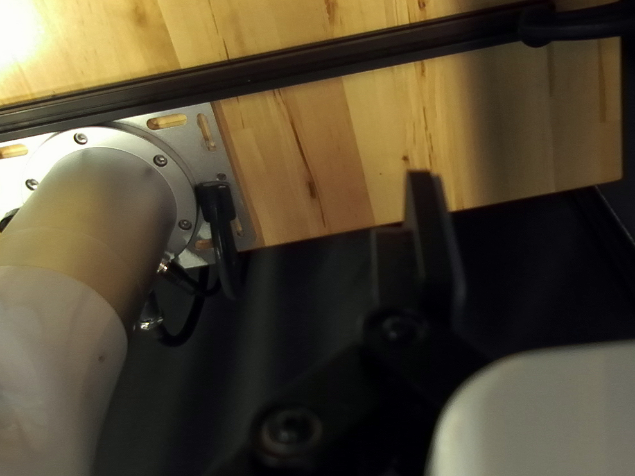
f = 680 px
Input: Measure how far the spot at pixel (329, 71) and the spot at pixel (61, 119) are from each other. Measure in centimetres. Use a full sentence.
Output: The real-world distance between the spot at pixel (329, 71) and the spot at pixel (61, 119) is approximately 18.9 centimeters.
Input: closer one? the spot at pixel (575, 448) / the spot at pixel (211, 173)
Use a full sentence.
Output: In the comparison between the spot at pixel (575, 448) and the spot at pixel (211, 173), the closer to the camera is the spot at pixel (575, 448).
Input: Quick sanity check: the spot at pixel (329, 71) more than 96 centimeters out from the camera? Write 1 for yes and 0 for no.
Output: 0
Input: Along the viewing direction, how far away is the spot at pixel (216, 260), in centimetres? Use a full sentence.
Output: The z-distance from the camera to the spot at pixel (216, 260) is 53.3 centimeters.
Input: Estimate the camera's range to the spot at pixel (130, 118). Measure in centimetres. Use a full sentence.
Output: The camera sees the spot at pixel (130, 118) at a depth of 48.3 centimeters.
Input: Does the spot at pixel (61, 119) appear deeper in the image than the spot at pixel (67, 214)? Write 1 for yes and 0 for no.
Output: 1
